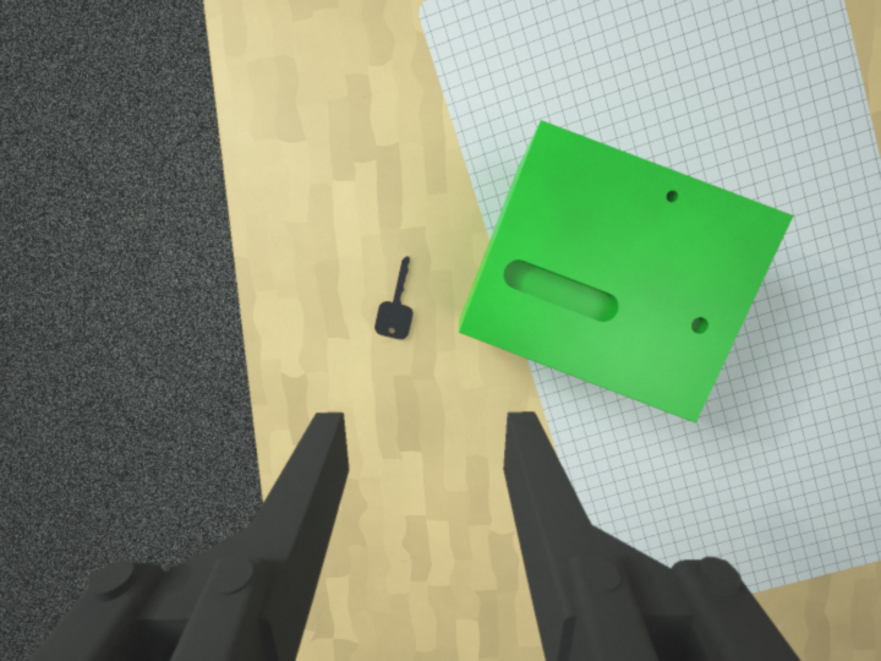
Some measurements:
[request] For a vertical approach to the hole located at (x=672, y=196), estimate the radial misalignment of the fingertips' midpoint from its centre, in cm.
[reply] 12.6
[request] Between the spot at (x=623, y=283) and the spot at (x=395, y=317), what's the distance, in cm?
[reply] 13.8
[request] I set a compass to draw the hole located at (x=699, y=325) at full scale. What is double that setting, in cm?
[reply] 0.8
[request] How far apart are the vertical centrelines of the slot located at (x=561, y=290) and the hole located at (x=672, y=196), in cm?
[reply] 6.4
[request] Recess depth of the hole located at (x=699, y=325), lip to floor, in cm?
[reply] 0.6
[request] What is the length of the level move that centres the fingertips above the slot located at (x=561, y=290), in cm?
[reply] 6.3
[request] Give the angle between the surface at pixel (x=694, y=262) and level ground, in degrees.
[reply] 0
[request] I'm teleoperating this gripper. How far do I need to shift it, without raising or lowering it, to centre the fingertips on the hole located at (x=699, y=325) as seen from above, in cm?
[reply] 11.9
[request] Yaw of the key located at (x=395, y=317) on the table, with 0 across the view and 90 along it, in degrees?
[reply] 77
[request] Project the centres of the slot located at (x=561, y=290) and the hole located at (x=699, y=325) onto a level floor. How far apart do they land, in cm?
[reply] 6.6
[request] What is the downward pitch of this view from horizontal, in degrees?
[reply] 83
